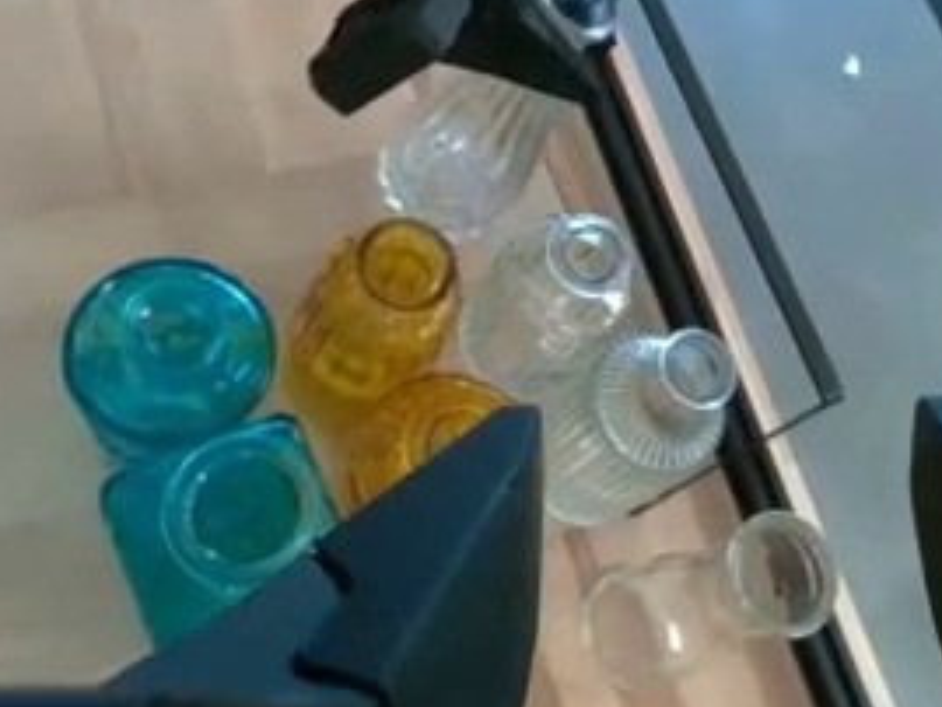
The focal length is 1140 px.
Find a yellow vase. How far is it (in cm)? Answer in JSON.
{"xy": [435, 407], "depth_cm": 40.3}
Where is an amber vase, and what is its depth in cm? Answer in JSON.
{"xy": [372, 323], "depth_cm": 40.5}
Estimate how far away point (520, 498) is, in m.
0.088
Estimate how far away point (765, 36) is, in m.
1.939
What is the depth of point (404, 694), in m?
0.061
